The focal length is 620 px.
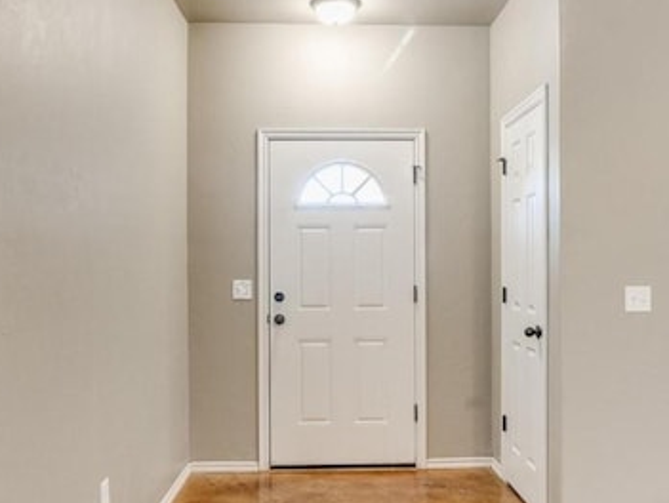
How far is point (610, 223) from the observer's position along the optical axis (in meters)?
2.67

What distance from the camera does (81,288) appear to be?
2.00 meters

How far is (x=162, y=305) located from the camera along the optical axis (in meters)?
3.02

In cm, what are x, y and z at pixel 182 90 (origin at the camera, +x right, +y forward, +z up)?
(-87, 348, 91)

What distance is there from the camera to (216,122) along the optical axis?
3.63 m

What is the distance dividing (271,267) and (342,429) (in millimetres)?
1049

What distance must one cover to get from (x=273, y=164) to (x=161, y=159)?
30.9 inches

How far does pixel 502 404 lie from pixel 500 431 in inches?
6.7

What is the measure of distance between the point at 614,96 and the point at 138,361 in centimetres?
232

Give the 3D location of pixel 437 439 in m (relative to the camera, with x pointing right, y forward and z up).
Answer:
(0.61, 3.66, -1.12)

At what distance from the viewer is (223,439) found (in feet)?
11.7

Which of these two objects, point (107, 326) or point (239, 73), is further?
point (239, 73)

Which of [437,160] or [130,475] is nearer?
[130,475]

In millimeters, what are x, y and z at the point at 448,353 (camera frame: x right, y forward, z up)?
(675, 3681, -612)

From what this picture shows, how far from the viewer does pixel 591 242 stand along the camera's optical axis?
2.66 meters

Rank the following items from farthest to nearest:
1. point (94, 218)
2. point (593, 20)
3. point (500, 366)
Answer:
point (500, 366), point (593, 20), point (94, 218)

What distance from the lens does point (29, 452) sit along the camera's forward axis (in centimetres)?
163

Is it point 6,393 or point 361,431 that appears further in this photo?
point 361,431

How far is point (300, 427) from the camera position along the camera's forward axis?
3.61m

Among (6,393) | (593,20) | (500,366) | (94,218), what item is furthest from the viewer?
(500,366)

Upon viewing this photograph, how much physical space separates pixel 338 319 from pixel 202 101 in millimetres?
1509

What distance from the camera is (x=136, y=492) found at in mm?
2536

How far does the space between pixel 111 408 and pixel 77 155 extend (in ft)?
3.10
